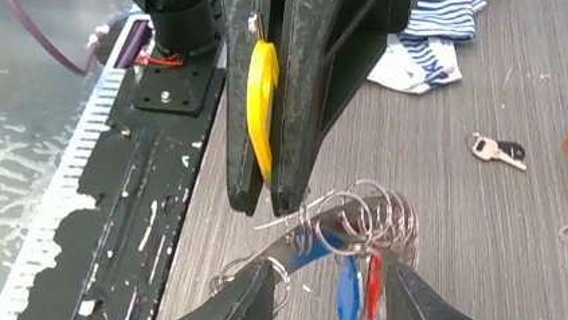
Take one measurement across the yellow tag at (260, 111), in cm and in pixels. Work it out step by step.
True size ≈ 2.7 cm
Edges: (257, 161), (265, 41)
Size in pixels = sqrt((265 - 257)^2 + (161 - 41)^2) = 120 px
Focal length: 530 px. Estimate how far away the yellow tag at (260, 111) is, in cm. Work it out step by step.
Distance = focal length * true size / size in pixels = 530 * 2.7 / 120 = 11.9 cm
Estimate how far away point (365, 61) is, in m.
0.171
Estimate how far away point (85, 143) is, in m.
0.505
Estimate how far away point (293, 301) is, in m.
0.426
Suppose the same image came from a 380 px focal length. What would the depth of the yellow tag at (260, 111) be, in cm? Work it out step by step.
Distance = focal length * true size / size in pixels = 380 * 2.7 / 120 = 8.6 cm
